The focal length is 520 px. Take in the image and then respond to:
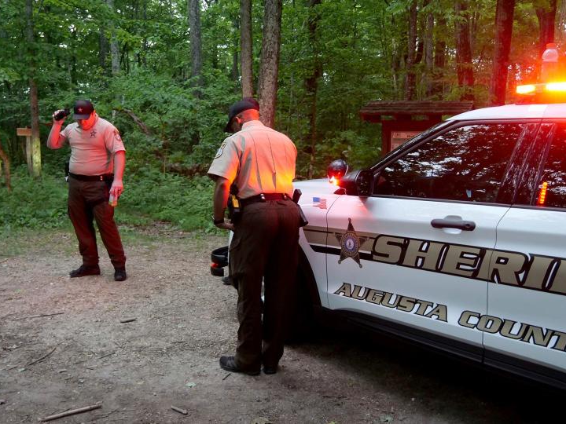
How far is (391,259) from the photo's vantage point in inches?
129

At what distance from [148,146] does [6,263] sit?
711 centimetres

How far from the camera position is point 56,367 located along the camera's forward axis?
12.0ft

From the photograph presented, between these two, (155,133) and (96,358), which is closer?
(96,358)

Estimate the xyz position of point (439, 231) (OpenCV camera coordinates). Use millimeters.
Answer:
(898, 111, 3042)

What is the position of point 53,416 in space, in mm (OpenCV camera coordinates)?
(-1327, 1186, 2966)

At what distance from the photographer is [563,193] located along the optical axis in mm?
2734

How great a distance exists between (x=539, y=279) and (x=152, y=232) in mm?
7349

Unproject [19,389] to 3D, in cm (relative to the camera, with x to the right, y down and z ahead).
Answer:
(-171, 115, 331)

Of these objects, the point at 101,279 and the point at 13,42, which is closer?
the point at 101,279

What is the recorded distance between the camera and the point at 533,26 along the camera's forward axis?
19.5 meters

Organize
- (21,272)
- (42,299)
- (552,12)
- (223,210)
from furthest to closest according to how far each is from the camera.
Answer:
(552,12) → (21,272) → (42,299) → (223,210)

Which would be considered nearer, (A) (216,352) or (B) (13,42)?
(A) (216,352)

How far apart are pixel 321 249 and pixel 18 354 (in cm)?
242

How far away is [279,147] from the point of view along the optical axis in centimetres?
353

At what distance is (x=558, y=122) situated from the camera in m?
2.84

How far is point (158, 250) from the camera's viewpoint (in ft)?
24.9

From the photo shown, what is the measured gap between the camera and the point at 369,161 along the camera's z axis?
486 inches

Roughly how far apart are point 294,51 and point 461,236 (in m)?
10.4

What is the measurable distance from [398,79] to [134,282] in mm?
12943

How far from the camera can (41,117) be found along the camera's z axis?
19.2 m

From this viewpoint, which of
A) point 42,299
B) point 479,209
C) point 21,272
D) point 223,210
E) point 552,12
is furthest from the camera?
point 552,12

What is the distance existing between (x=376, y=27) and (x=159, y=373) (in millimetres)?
15103
